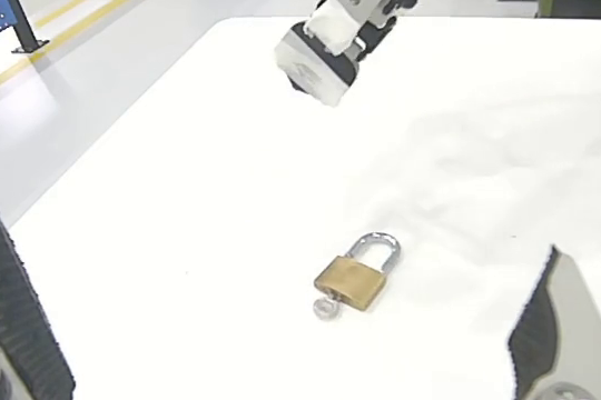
**Tell me how wide the lock is.
[A] 44 mm
[B] 90 mm**
[A]

